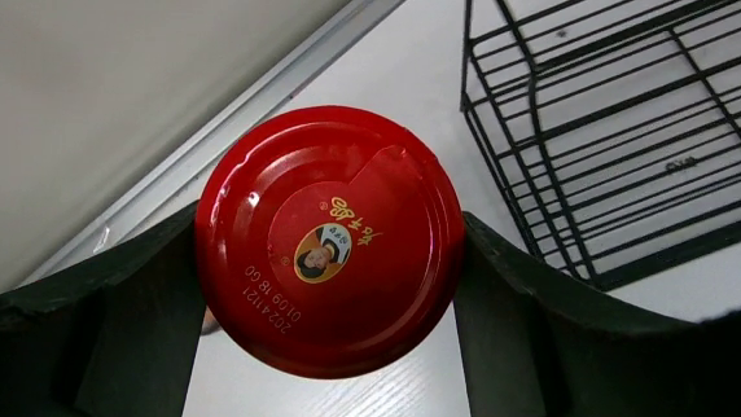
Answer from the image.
Is the red lid's width under 30 millimeters? Answer: no
Is the red lid or is the rack the farther one from the camera? Answer: The rack is further away.
How far is the red lid near (330,227) from the rack near (615,102)? A rough figure will do. Answer: Straight line: 456 millimeters.
